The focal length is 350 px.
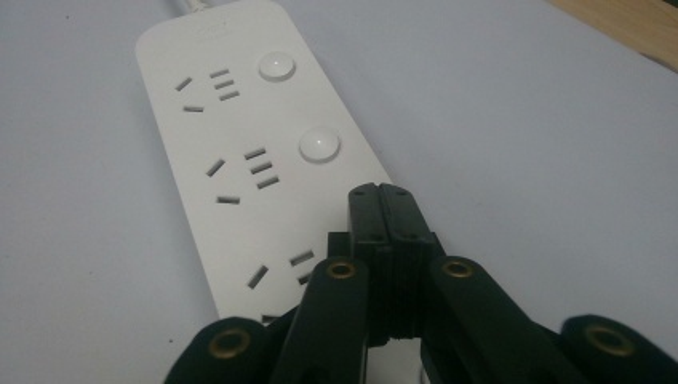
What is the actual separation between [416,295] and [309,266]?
0.114 feet

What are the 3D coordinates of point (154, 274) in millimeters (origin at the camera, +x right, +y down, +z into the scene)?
(-69, 31, 131)

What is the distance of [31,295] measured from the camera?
0.416 ft

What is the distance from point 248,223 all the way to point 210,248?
1.4cm

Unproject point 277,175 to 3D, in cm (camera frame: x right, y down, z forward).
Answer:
(-2.0, -0.6, 11.7)

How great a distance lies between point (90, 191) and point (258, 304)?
0.10m

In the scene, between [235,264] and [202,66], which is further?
[202,66]

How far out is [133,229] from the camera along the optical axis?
0.14 meters

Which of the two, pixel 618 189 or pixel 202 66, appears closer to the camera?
pixel 202 66

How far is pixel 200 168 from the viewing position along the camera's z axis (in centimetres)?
11.6

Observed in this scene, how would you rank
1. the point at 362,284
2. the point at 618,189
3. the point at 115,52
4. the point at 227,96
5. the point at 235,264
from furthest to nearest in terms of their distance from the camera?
the point at 115,52, the point at 618,189, the point at 227,96, the point at 235,264, the point at 362,284

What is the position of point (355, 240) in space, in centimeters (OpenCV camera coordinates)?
(0.4, 1.0, 7.6)

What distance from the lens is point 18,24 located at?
0.613 feet

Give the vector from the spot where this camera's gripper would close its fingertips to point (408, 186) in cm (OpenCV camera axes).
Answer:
(2.2, -1.1, 4.1)

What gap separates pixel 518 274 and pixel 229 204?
0.11m

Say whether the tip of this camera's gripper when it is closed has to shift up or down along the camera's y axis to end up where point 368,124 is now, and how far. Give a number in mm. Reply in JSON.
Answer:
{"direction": "up", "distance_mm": 41}

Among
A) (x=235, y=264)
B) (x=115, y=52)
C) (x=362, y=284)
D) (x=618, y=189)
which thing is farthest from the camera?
(x=115, y=52)

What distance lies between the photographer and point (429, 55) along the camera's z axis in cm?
18.7

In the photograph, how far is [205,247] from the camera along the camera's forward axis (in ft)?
0.34

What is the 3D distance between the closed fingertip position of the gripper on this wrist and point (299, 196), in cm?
2.3

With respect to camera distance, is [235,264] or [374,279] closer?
[374,279]

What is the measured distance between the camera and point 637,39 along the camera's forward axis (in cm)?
22.7

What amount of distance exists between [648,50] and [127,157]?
311 mm

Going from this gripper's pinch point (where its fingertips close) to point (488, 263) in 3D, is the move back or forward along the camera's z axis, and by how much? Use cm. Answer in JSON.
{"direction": "forward", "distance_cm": 2.7}

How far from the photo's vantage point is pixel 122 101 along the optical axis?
0.17 metres

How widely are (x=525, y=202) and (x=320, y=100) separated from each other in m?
0.10

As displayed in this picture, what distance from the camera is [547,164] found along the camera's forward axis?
0.527 ft
